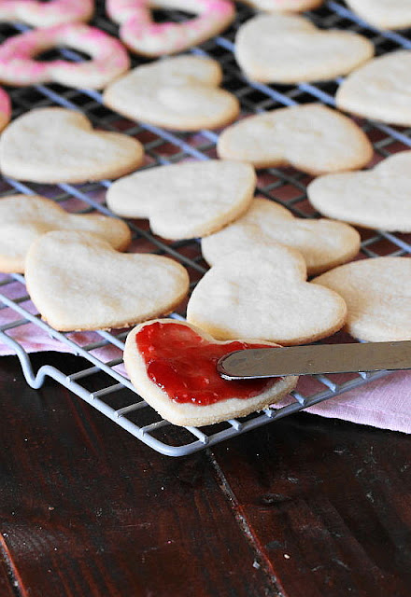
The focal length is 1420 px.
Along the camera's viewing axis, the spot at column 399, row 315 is 23.0in out.
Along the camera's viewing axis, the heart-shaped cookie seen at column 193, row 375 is 21.0in out.
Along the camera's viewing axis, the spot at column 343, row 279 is 24.0in out.
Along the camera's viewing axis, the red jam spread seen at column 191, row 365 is 21.2in out.
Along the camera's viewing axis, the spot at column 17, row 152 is 27.1in out.
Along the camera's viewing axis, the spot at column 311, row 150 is 27.3in out.
